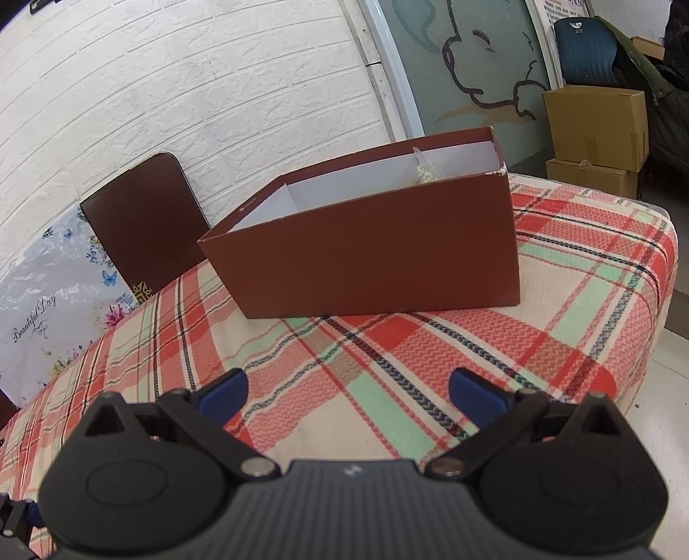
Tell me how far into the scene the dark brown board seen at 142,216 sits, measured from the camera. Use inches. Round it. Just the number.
19

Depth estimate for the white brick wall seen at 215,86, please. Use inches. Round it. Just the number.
19

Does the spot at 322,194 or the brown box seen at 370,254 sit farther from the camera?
spot at 322,194

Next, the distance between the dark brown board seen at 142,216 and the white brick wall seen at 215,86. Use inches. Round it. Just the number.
11

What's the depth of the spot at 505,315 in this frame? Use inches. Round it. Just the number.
8

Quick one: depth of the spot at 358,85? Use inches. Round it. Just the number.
24

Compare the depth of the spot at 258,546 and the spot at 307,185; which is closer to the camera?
spot at 258,546

